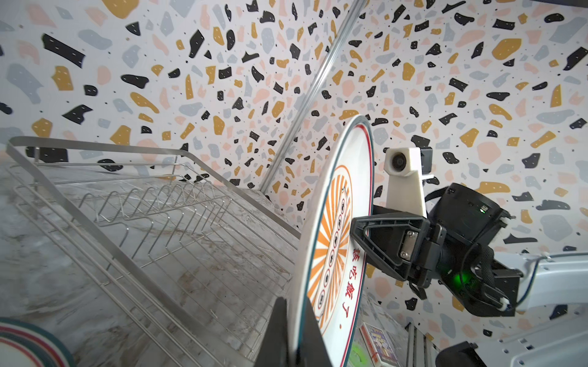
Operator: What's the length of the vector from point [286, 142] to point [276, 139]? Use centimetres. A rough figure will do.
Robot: The distance is about 6 centimeters.
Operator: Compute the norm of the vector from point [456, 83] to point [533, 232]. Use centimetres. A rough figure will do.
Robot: 47 centimeters or so.
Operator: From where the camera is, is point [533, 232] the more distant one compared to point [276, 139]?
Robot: No
